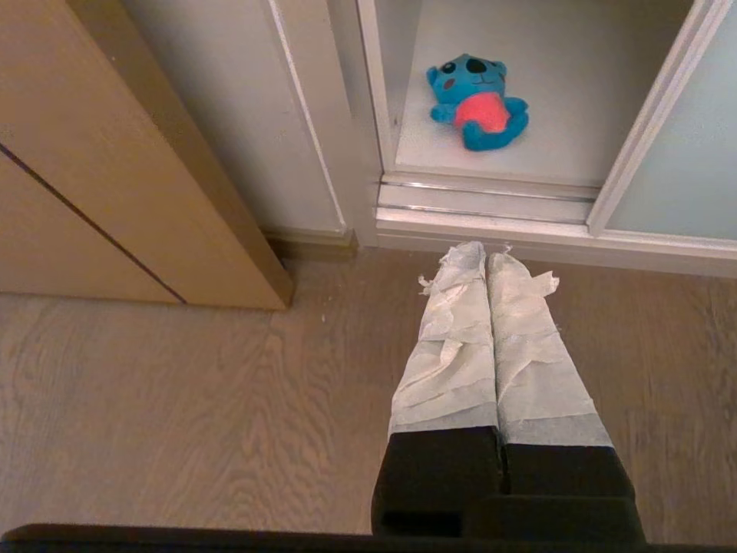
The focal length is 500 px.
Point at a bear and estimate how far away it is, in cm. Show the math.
Pixel: (480, 100)
Edges: (450, 61), (500, 147)
Span in the image = sqrt((500 - 450)**2 + (147 - 61)**2) = 99 px
Physical span ~ 16.2 cm
Depth = focal length * physical span / span in the image = 500 * 16.2 / 99 = 81.8 cm
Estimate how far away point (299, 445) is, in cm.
69.8
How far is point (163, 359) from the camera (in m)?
0.750
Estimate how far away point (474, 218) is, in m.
0.773
